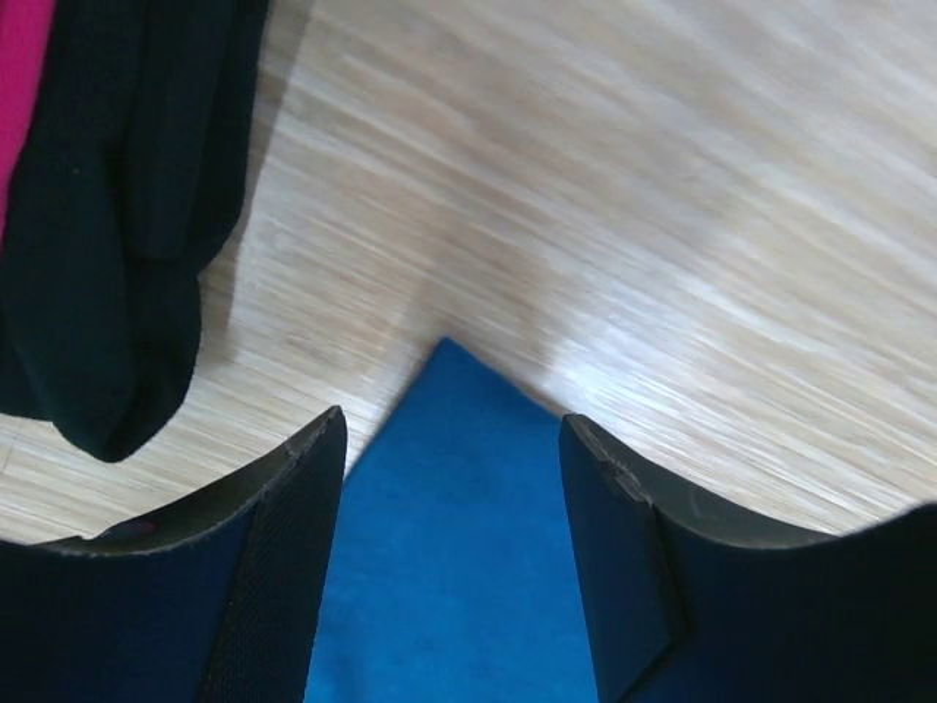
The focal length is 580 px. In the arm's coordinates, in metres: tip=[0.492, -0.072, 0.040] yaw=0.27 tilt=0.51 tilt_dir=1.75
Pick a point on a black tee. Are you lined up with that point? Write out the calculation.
Black tee: at (117, 220)
Spot straight below the gripper: (453, 390)
Gap right in the picture ≈ -0.070 m
Gap up in the picture ≈ 0.055 m
Picture right, in the arm's axes = (cos(yaw), sin(yaw)) = (cos(0.27), sin(0.27)) = (0.964, 0.267)
Picture up, in the arm's axes = (-sin(yaw), cos(yaw)) = (-0.267, 0.964)
Move = gap right * picture right + gap up * picture up = -0.070 * (0.964, 0.267) + 0.055 * (-0.267, 0.964) = (-0.082, 0.034) m
Target = tip + move = (0.492, -0.072) + (-0.082, 0.034) = (0.410, -0.038) m
Distance to move = sqrt((-0.082)^2 + 0.034^2) = 0.089 m
Lined up (within 0.02 m)? 0.089 >= 0.02, so no
